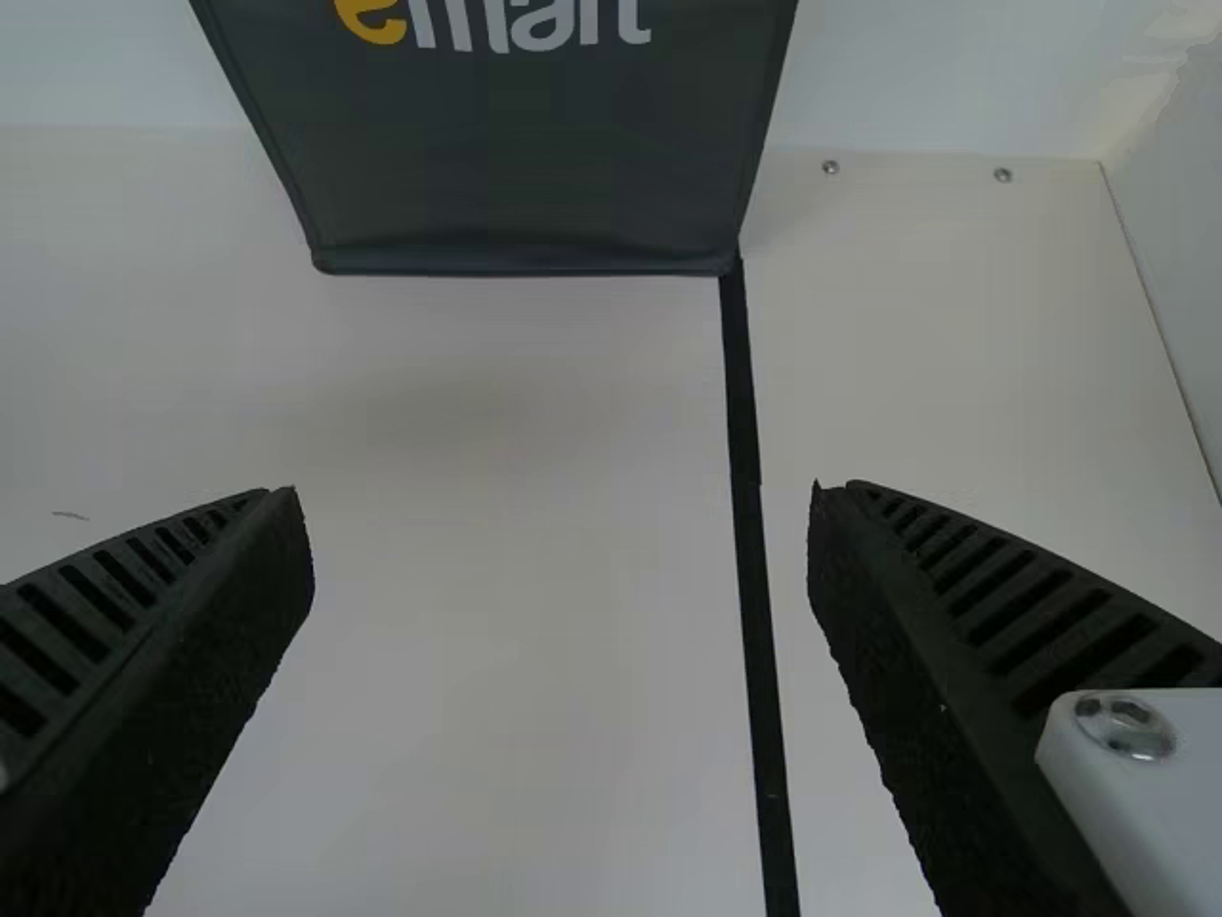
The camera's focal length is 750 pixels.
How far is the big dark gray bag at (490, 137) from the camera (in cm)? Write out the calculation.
True span ≈ 28.6 cm
Opposite edges: (260, 137), (762, 137)
Span in pixels = 762 - 260 = 502 px
Depth = focal length * true span / span in pixels = 750 * 28.6 / 502 = 42.7 cm
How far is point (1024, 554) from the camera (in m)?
0.088
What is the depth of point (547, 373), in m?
0.499
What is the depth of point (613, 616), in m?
0.433
